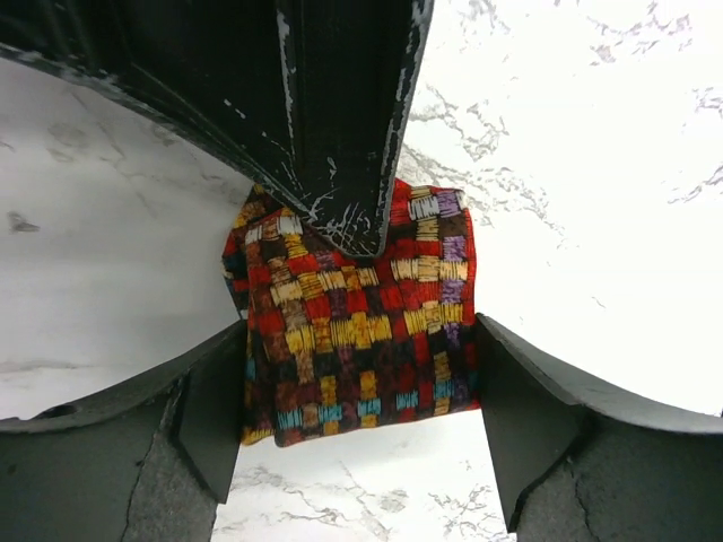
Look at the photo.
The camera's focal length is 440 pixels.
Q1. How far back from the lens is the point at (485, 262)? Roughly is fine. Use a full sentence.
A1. From the viewpoint of this photo, the point at (485, 262) is 18 cm away.

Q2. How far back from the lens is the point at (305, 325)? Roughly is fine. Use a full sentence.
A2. From the viewpoint of this photo, the point at (305, 325) is 13 cm away.

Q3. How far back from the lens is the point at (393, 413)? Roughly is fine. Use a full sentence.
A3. From the viewpoint of this photo, the point at (393, 413) is 13 cm away.

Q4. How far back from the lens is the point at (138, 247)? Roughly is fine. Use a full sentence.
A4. From the viewpoint of this photo, the point at (138, 247) is 16 cm away.

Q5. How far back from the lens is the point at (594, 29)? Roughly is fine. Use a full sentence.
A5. From the viewpoint of this photo, the point at (594, 29) is 16 cm away.

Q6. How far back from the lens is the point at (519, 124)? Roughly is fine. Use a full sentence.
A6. From the viewpoint of this photo, the point at (519, 124) is 17 cm away.

